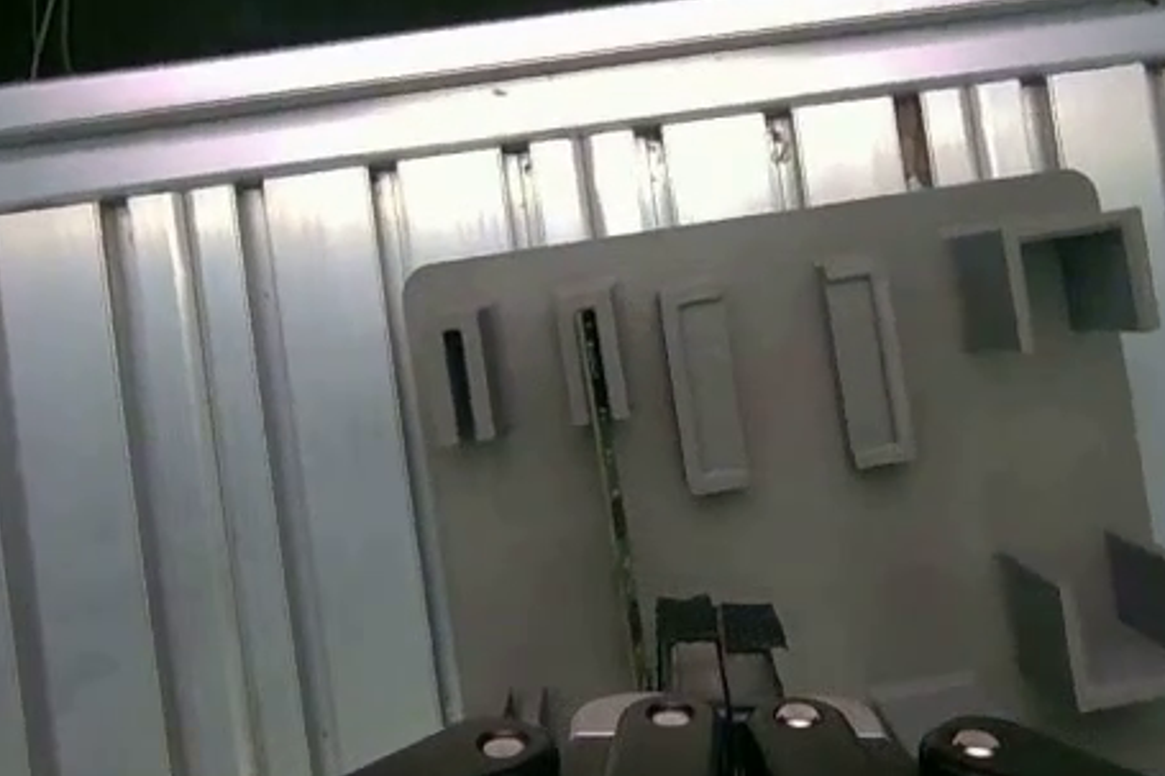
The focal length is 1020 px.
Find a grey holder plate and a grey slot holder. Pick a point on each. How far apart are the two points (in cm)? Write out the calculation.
Grey holder plate: pixel (869, 395), depth ≈ 28.8 cm
Grey slot holder: pixel (1130, 646), depth ≈ 27.8 cm
Gap across the image ≈ 9.8 cm
Depth gap = 28.8 - 27.8 = 1.0 cm
Total distance = sqrt(gap across the image^2 + depth gap^2) = sqrt(9.8^2 + 1.0^2) = 9.9 cm
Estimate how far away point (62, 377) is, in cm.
29.5
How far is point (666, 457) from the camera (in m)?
0.294
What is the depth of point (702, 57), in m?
0.309
